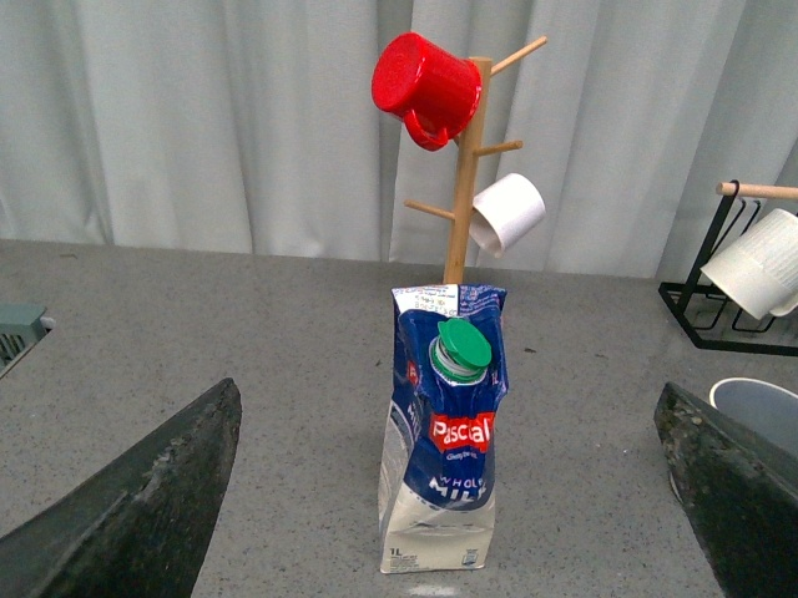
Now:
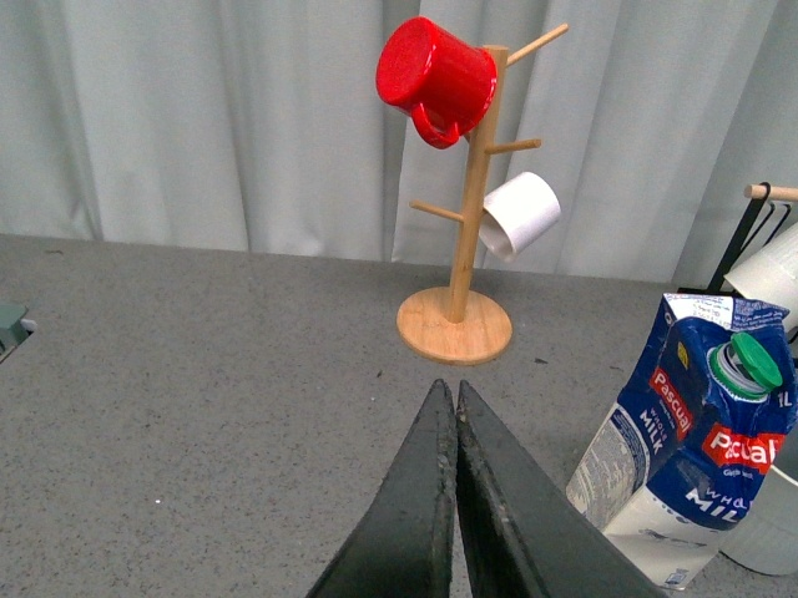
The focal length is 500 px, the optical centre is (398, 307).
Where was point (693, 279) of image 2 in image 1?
[675, 274]
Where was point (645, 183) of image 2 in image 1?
[626, 183]
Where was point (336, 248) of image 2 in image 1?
[336, 249]
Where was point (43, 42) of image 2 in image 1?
[60, 59]
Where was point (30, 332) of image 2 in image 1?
[49, 329]
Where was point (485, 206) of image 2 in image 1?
[475, 205]
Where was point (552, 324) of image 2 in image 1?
[541, 317]
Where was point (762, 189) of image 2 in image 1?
[732, 187]
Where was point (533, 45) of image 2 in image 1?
[514, 56]
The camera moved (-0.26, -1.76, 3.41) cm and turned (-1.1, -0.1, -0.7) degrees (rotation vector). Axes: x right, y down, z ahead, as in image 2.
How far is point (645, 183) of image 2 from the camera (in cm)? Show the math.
In image 1: (626, 183)
Lens distortion: small
Without the rotation = (626, 183) rotated by (1.1, 0.1, 0.7) degrees = (630, 175)
Shift in x = 630 - 645 = -15 px
Pixels from centre = 630 - 398 = 232 px
Depth = (focal length * move right - pixels from centre * move ahead) / shift = (500 * (-0.26) - 232 * 3.41) / (-15) = (-130 - 791.12) / (-15) = -921.12 / (-15) = 61.4 cm
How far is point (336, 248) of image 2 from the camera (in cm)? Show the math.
In image 1: (336, 249)
Lens distortion: small
Without the rotation = (336, 249) rotated by (1.1, 0.1, 0.7) degrees = (338, 239)
Shift in y = 239 - 248 = -9 px, too small to triangulate
Depth: about 67.7 cm
